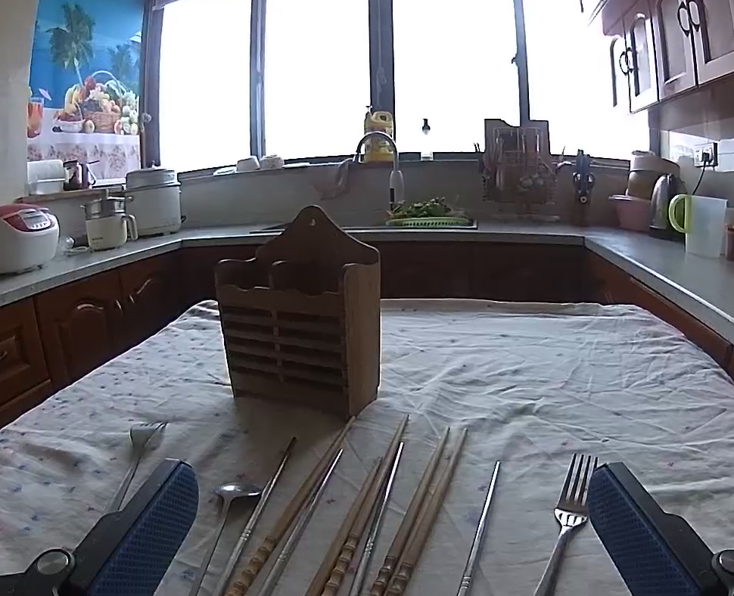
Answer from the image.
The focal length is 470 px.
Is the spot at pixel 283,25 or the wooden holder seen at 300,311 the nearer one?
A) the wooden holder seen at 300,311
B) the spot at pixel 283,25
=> A
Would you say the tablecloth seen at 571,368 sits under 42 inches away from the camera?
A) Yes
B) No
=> A
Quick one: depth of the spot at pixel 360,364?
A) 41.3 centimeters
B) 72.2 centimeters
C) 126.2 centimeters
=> A
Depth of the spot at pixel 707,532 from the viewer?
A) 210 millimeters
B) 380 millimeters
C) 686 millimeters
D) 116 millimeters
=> A
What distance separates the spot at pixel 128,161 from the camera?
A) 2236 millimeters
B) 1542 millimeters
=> A
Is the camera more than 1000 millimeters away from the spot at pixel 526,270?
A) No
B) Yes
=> B
